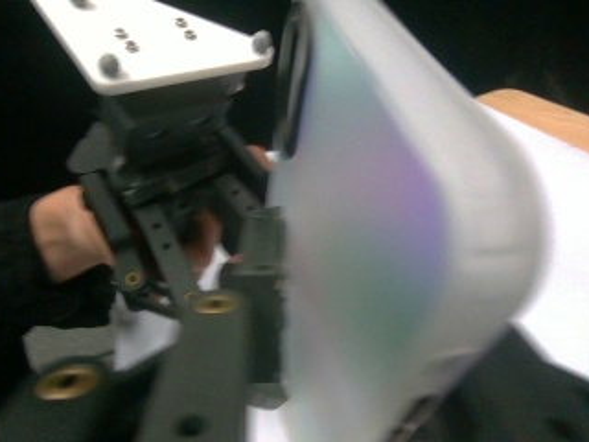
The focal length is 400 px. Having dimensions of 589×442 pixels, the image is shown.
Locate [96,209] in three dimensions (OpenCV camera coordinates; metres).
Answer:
(-0.085, -0.005, 0.167)

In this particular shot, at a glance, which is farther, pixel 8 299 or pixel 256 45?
pixel 8 299

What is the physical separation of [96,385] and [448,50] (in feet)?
4.943

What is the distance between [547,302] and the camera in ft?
0.976

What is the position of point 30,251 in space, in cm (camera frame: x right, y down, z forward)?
(-16.5, 1.9, 24.2)

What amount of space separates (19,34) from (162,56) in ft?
2.499

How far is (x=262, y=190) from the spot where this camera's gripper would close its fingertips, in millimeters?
83

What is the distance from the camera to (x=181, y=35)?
0.490 ft

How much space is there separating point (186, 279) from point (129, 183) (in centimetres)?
5.0

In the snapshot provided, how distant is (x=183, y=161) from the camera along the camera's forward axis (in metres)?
0.183

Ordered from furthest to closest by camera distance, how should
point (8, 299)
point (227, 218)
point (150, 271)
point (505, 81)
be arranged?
1. point (505, 81)
2. point (8, 299)
3. point (227, 218)
4. point (150, 271)

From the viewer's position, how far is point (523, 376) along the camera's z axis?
0.062m

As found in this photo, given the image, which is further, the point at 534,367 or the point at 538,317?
the point at 538,317

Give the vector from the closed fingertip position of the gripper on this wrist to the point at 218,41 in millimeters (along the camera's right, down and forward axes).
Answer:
(-34, -75, 40)

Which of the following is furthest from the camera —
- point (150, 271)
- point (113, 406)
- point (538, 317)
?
point (538, 317)

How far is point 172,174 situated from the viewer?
0.178 m

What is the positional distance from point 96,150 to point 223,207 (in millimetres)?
63

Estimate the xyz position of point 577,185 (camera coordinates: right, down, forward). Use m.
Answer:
(0.271, -0.035, 0.392)

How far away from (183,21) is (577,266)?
33.0 centimetres

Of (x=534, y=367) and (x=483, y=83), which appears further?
(x=483, y=83)

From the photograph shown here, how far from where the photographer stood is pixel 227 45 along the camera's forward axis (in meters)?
0.153

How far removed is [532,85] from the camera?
55.16 inches

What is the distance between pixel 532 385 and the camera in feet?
0.196

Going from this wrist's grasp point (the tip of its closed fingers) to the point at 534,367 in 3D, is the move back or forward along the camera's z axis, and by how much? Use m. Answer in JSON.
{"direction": "back", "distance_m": 0.049}

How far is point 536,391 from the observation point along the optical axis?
0.059 m

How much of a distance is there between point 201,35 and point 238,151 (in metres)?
0.057

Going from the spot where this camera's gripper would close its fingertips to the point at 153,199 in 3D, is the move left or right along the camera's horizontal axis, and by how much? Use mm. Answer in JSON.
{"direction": "left", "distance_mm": 66}
